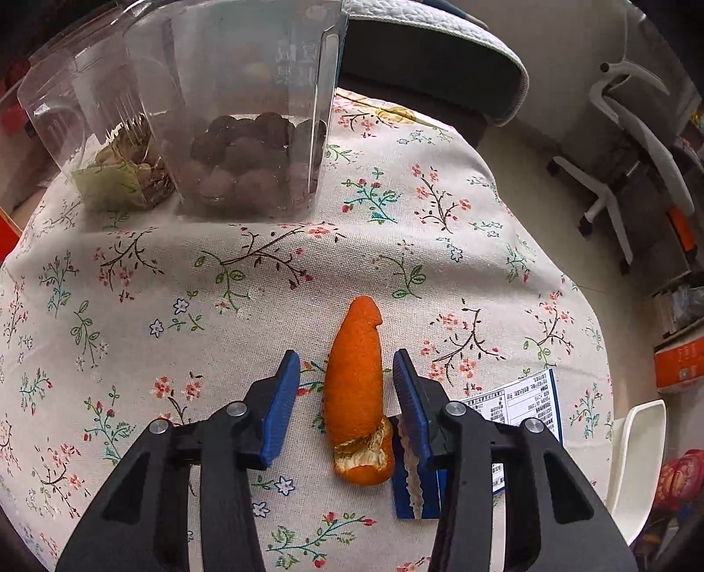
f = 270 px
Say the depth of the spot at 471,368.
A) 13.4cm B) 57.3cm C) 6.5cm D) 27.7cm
A) 13.4cm
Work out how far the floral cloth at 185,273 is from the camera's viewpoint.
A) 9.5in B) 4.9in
B) 4.9in
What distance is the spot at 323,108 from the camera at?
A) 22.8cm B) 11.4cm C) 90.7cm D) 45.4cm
B) 11.4cm
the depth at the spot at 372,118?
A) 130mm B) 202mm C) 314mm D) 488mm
B) 202mm
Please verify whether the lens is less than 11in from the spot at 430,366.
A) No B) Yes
B) Yes
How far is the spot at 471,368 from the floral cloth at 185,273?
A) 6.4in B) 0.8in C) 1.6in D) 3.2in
A) 6.4in
